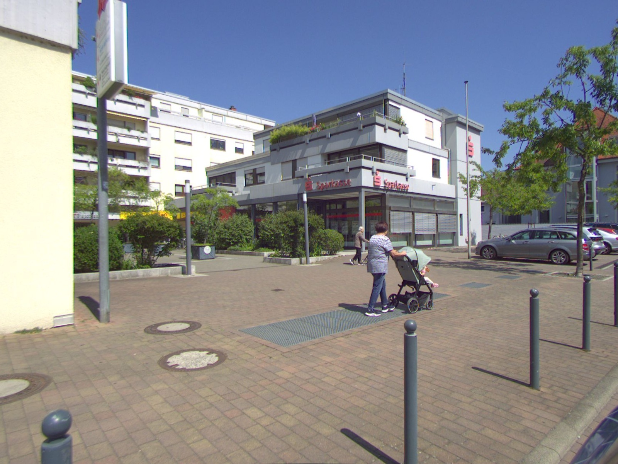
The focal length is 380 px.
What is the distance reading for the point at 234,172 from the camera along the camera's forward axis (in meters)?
33.2

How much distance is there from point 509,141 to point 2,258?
13494mm

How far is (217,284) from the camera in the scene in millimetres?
9907

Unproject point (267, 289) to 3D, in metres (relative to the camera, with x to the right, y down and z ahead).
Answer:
(-0.99, 1.29, 9.01)

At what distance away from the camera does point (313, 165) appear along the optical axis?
26101mm

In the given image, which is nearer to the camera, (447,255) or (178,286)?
(178,286)

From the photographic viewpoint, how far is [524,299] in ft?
26.3

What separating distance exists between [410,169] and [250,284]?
55.7 feet

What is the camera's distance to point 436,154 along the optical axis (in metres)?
27.4

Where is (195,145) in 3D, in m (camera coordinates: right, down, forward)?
(-12.24, -8.92, 41.31)

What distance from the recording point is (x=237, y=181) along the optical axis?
107 feet

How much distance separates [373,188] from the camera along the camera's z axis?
2131 cm

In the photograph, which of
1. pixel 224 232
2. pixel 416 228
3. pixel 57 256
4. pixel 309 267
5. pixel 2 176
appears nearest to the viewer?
pixel 2 176

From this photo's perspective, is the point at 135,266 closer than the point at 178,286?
No

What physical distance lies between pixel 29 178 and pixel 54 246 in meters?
0.94

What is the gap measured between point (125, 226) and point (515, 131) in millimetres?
13051

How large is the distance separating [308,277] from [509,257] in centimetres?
1170

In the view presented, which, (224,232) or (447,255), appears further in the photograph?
(224,232)

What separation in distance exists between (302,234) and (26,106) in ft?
41.3

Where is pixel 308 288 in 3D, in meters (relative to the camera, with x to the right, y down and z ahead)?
(-0.02, 1.29, 9.06)

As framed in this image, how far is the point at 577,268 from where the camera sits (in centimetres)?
1374

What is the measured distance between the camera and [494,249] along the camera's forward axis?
17318 mm

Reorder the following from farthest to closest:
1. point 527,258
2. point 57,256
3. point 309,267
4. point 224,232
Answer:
point 224,232 > point 527,258 > point 309,267 > point 57,256
